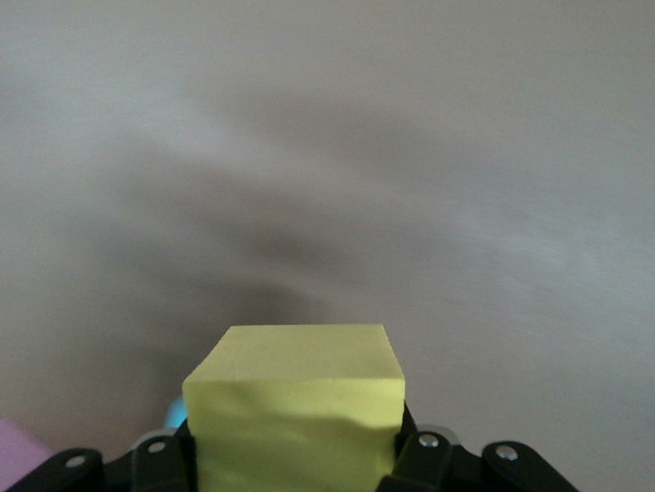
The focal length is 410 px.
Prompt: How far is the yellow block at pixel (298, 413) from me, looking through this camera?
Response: 116 millimetres

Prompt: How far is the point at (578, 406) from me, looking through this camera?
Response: 255 millimetres

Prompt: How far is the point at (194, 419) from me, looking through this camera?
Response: 118 millimetres

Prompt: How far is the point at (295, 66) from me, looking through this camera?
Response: 280 millimetres

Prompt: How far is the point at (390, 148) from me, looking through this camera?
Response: 271 millimetres

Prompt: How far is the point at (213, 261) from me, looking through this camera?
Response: 285 millimetres

